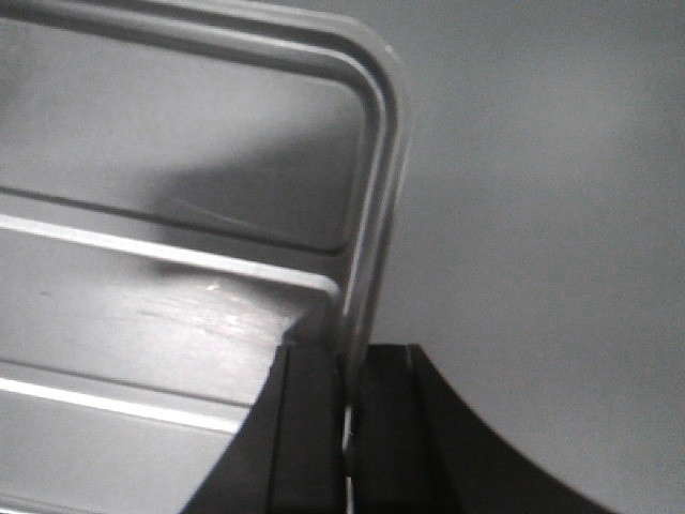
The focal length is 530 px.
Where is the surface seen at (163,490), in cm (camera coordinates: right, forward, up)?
(-5.0, 14.9, -7.1)

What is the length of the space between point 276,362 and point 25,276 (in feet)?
0.233

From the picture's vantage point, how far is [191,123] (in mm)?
118

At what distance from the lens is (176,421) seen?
0.142m

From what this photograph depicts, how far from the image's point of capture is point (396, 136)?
0.127 metres

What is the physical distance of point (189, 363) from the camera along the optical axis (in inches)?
5.31

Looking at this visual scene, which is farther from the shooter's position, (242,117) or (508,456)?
(242,117)

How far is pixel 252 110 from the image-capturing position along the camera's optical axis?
0.117 meters

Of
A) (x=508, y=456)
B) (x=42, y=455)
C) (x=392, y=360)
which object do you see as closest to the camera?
(x=508, y=456)

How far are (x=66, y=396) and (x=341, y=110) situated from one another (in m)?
0.102

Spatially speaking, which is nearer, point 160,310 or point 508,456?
point 508,456

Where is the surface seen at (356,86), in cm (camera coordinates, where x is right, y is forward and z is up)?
(0.4, 11.7, 3.4)

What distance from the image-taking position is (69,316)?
132mm

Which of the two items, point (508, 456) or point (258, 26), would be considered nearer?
point (508, 456)

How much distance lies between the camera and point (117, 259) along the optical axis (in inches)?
4.97

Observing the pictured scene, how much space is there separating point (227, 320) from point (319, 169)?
0.044 metres

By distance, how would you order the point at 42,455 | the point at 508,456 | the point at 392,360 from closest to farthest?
the point at 508,456 → the point at 392,360 → the point at 42,455

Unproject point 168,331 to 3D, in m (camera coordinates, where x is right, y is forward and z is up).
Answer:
(-0.043, 0.132, -0.023)

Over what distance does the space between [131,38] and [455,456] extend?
103mm

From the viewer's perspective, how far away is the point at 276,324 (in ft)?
0.430

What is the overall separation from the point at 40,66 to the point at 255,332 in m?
0.076

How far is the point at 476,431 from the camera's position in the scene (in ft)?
0.259
